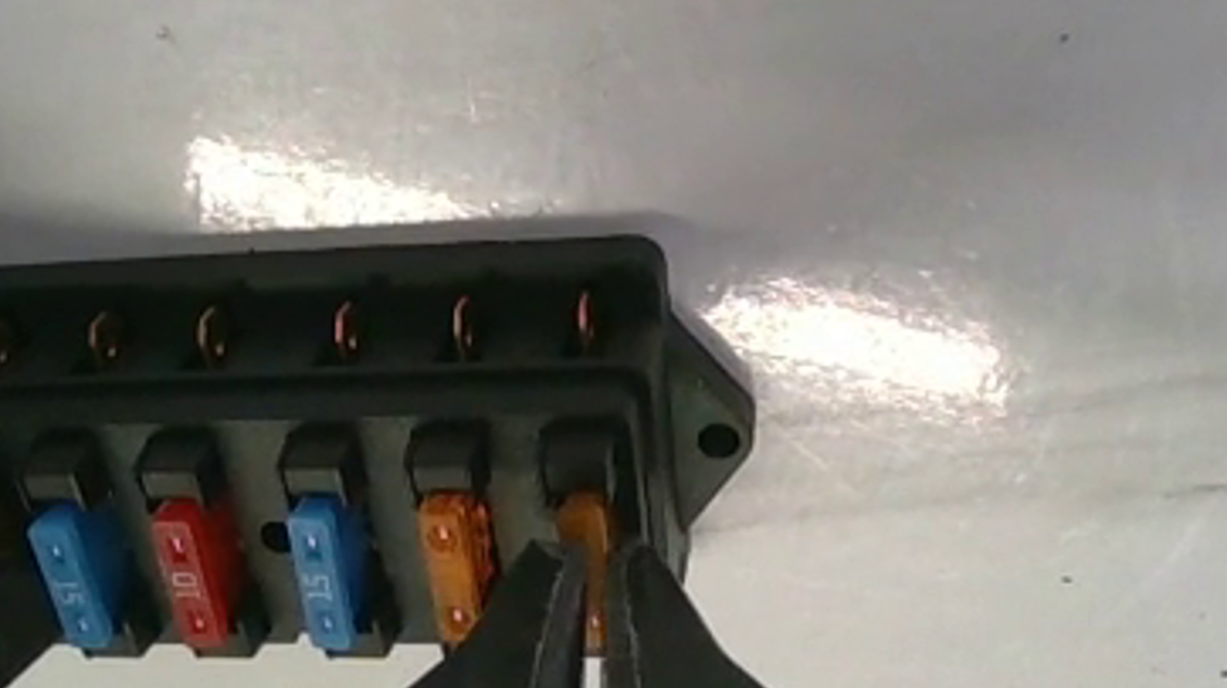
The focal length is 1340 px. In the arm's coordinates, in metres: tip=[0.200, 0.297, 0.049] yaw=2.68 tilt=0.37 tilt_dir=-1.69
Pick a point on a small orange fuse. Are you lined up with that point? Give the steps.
Small orange fuse: at (452, 520)
Going straight down, the gripper lands at: (611, 403)
Gap right in the picture ≈ -0.013 m
Gap up in the picture ≈ 0.004 m
Picture right, in the arm's axes = (cos(yaw), sin(yaw)) = (cos(2.68), sin(2.68)) = (-0.895, 0.445)
Picture up, in the arm's axes = (-sin(yaw), cos(yaw)) = (-0.445, -0.895)
Move = gap right × picture right + gap up × picture up = -0.013 × (-0.895, 0.445) + 0.004 × (-0.445, -0.895) = (0.010, -0.009) m
Goal = tip + move = (0.200, 0.297) + (0.010, -0.009) = (0.210, 0.288) m
Distance to move = √(0.010² + (-0.009)²) = 0.013 m
Lined up (within 0.02 m)? 0.013 < 0.02, so yes
